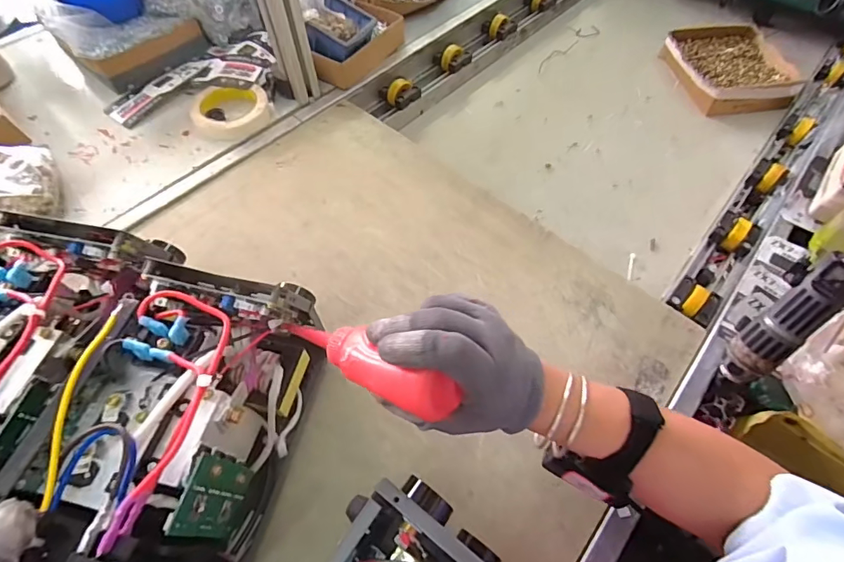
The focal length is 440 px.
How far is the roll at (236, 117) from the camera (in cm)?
65.8
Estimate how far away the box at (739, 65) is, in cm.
88.2
